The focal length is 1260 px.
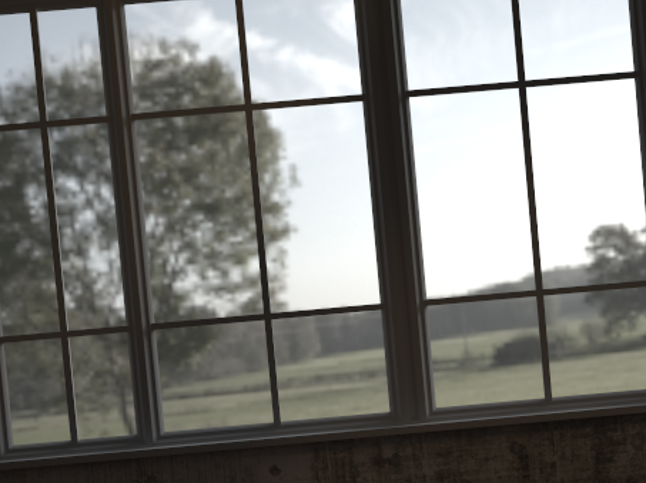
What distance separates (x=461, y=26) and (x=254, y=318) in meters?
1.77

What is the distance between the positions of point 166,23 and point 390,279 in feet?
5.49

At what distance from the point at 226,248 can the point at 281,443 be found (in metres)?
1.01

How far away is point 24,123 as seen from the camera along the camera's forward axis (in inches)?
253

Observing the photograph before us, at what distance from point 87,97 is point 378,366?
1.95 metres

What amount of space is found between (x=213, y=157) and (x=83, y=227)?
728mm

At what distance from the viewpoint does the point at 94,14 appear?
644 centimetres

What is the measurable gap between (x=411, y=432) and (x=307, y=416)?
1.78 feet

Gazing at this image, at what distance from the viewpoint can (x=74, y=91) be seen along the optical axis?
6420mm

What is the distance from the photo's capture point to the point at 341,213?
6.32 m

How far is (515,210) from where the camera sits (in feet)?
20.6

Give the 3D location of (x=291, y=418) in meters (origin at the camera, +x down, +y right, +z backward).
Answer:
(0.88, -0.16, -6.26)

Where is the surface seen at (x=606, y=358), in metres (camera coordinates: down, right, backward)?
(0.58, 1.42, -6.21)

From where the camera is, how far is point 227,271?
20.8 ft

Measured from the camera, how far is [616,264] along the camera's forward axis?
6.24 metres

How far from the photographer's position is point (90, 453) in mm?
6183

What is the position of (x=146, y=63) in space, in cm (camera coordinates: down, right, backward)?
(-87, -86, -642)

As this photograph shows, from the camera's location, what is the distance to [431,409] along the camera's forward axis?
245 inches
